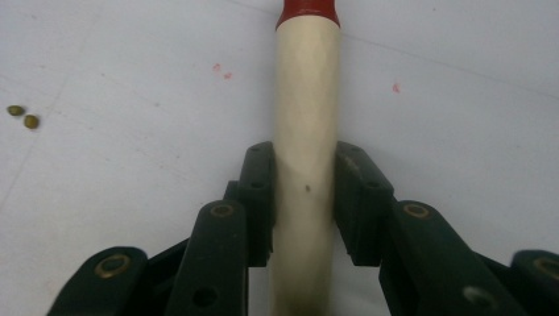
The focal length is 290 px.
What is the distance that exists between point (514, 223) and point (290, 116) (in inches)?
3.96

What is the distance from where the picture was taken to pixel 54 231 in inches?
4.47

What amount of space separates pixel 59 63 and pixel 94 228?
0.245 ft

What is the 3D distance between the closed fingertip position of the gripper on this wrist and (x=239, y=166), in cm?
2.6

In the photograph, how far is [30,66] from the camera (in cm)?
12.6

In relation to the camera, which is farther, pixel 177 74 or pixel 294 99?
pixel 177 74

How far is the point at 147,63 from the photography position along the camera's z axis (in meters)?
0.125

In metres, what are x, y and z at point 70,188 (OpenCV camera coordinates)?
(-0.085, 0.013, 0.116)

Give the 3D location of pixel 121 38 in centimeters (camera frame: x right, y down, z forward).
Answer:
(-7.0, -5.3, 12.7)

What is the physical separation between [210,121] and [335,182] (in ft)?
0.198

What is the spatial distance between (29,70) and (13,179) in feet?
0.158

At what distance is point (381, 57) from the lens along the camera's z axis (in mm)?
124

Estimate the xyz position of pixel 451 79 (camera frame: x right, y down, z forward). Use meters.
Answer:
(0.074, -0.034, 0.122)

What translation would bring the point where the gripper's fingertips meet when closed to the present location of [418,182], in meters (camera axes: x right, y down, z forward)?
(0.047, 0.003, 0.003)

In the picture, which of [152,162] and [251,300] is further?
[152,162]

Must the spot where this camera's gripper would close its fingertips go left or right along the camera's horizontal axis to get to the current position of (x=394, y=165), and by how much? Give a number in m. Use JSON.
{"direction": "right", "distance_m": 0.038}

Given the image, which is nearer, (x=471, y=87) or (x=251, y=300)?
(x=251, y=300)

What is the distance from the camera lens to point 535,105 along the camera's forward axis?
0.120 m

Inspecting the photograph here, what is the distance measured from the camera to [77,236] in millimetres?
113

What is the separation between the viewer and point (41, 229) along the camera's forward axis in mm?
114

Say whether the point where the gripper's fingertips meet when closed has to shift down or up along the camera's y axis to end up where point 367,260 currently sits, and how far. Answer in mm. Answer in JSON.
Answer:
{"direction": "down", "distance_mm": 21}

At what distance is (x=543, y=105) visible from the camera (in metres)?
0.120

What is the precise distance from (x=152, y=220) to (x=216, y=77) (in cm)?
6.5

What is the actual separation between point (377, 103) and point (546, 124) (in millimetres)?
70

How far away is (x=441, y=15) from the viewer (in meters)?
0.127
